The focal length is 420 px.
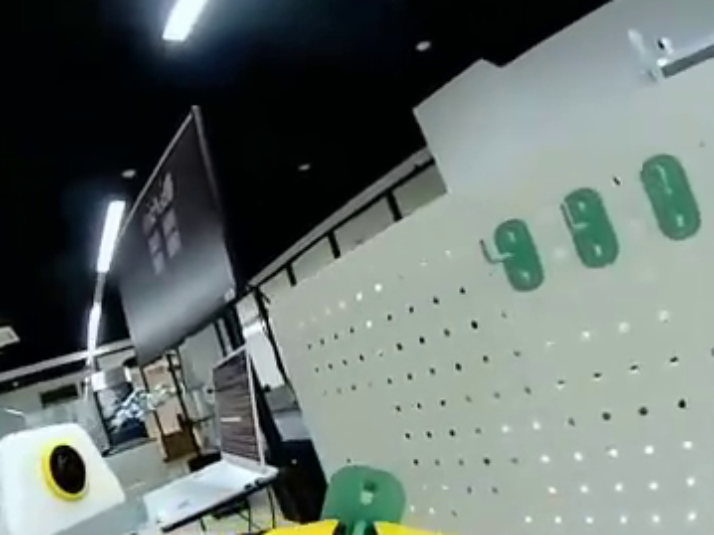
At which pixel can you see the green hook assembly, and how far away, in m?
(362, 500), 0.113 m

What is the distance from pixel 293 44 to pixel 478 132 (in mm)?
1386

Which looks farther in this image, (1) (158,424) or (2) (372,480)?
(1) (158,424)

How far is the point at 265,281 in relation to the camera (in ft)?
18.619

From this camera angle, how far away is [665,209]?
0.177 m

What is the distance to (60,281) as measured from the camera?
141.52 inches

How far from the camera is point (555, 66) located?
2400 millimetres

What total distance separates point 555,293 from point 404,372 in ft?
0.493

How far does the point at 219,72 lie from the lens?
7.449 ft

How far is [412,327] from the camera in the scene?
1.062ft

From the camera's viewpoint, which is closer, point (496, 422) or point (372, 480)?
point (372, 480)

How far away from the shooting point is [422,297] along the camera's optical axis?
1.024ft

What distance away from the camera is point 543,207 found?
232mm

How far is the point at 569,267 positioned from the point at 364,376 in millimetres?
216

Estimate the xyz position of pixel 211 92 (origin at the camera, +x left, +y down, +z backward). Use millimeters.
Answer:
(901, -1138, -2402)

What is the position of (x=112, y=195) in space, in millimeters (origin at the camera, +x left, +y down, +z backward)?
(1883, -616, -2852)

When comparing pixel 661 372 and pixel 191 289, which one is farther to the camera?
pixel 191 289

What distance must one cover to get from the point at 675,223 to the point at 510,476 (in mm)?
208
